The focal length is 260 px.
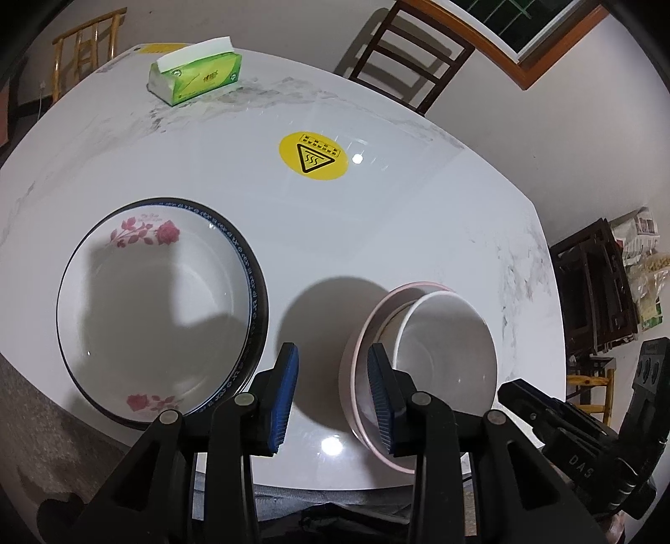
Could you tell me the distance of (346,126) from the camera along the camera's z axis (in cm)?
36.8

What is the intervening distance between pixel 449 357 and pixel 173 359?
222 millimetres

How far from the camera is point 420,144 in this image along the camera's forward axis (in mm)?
437

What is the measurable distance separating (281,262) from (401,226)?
0.17 m

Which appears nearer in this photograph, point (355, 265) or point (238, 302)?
point (238, 302)

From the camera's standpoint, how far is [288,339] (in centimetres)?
22.4

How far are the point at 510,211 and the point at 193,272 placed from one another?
25.96 inches

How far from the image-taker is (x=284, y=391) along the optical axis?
3.53 inches

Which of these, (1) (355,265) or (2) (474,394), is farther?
(1) (355,265)

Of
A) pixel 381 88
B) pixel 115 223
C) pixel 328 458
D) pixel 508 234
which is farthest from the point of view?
pixel 381 88

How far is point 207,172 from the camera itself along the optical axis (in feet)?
0.81

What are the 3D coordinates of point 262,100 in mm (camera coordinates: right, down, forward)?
(-114, -296, 325)

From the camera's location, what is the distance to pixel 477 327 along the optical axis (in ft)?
0.60

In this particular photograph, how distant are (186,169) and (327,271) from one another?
8.00 inches

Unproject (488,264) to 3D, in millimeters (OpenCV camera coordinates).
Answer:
(265, -34, 383)

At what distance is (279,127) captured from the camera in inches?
12.29

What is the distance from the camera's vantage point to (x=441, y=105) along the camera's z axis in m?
0.91
